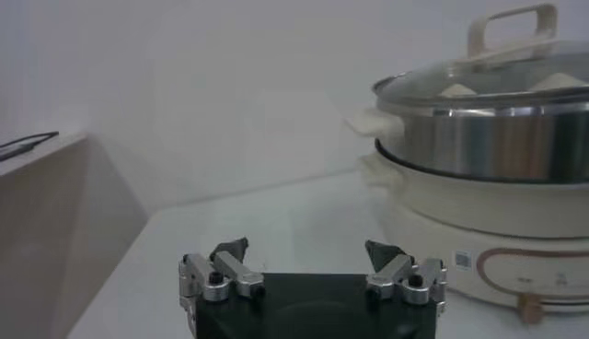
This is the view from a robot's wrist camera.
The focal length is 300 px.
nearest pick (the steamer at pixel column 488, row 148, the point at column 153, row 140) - the steamer at pixel column 488, row 148
